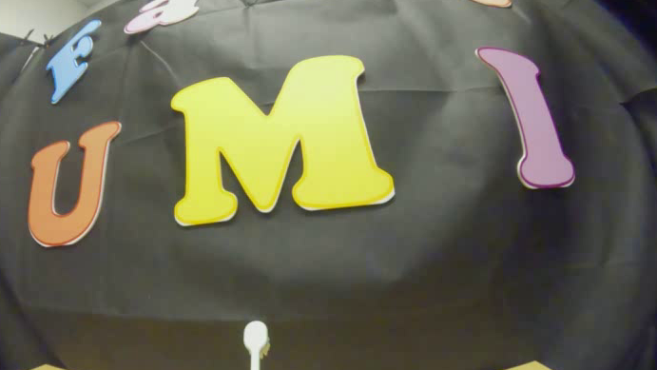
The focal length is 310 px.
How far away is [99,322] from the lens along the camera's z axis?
37.5 centimetres

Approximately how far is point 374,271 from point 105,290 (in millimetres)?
464

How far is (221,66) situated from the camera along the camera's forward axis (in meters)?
0.563

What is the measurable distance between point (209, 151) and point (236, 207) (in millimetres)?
128

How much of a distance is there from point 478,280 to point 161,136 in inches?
24.26

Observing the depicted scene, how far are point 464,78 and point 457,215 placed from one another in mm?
294

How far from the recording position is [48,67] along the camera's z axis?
636 millimetres

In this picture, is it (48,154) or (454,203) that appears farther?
(48,154)

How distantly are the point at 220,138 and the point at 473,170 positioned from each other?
42.2 cm

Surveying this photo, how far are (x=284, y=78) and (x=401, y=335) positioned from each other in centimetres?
53.1

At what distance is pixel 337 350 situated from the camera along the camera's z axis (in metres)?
0.396

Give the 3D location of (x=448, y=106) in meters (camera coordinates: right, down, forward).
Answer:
(0.210, -0.163, 0.486)

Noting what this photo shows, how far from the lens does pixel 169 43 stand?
0.596 meters

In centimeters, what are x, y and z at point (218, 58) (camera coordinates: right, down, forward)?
(-20.9, -31.8, 57.0)

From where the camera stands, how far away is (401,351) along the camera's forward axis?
0.394m

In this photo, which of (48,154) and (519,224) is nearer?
(519,224)

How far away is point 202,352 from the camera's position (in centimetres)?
38.9

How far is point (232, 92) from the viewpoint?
1.760 feet

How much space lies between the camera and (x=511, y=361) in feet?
1.254

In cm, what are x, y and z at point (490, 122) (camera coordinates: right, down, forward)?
(27.9, -13.7, 46.3)

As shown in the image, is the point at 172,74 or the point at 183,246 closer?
the point at 183,246
